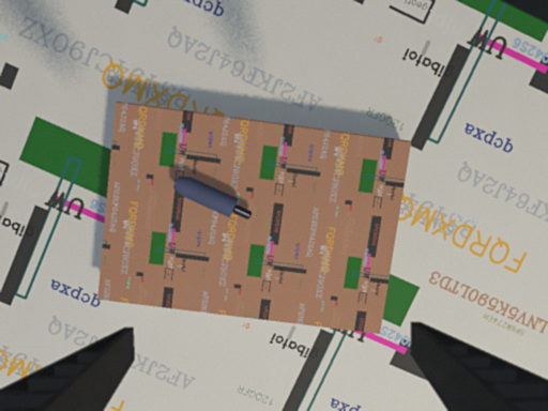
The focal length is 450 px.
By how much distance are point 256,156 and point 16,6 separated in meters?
0.18

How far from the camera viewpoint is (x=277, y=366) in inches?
12.00

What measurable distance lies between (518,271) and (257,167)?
0.19m

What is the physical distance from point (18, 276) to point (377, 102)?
0.26 m

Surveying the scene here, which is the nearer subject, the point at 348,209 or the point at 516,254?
the point at 348,209

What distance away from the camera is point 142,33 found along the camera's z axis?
0.28m

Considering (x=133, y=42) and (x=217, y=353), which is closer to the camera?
(x=133, y=42)

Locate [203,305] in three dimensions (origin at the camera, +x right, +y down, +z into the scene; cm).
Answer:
(-4.4, 6.2, 27.9)

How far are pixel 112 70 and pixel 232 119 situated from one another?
8.5 centimetres

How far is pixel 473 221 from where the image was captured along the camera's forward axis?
29.6 centimetres

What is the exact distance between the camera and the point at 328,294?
0.28 m

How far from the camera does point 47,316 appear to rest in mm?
299

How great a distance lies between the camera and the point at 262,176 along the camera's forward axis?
0.27 m

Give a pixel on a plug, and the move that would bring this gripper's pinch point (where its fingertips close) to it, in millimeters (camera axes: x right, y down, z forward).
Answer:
[210,197], offset (-36, -53, 99)

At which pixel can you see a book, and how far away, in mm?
(288, 237), 275 mm

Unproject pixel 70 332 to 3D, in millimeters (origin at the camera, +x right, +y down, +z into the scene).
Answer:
(-136, 85, 300)

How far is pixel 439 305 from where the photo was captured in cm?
30.2

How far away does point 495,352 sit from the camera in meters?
0.31
